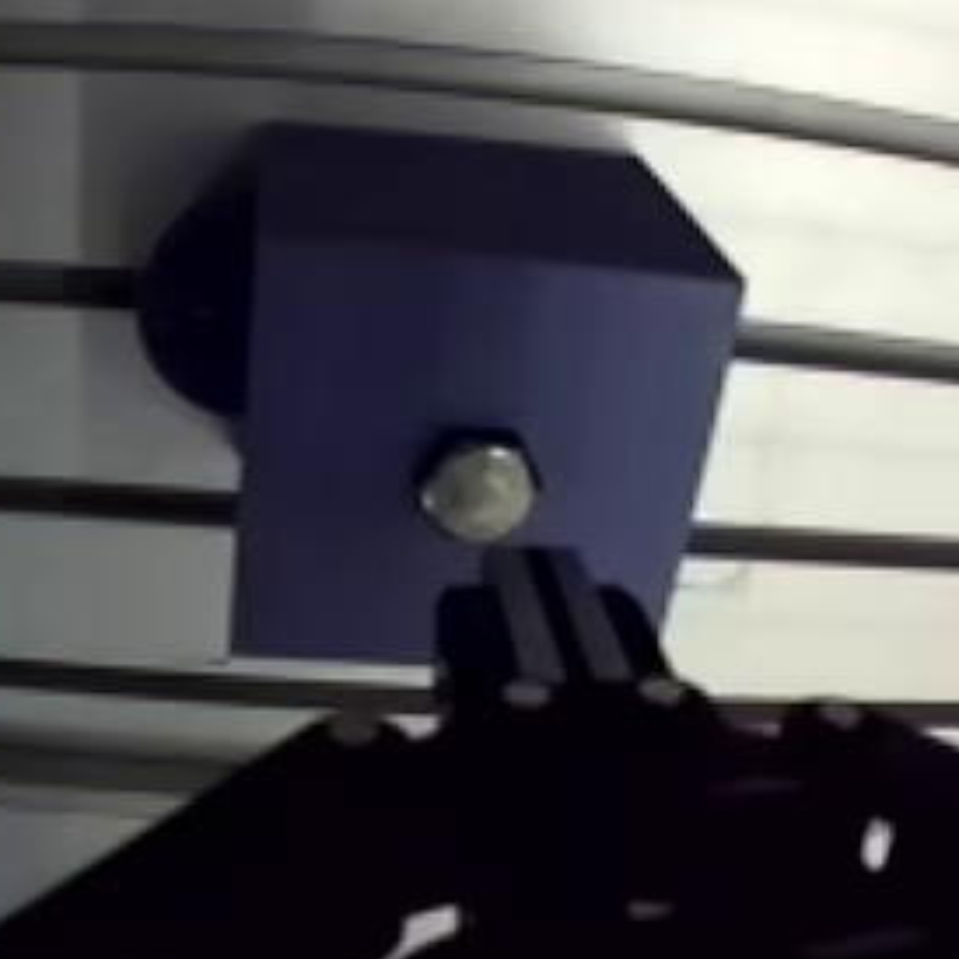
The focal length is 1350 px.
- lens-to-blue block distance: 20 cm
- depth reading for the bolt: 21 cm
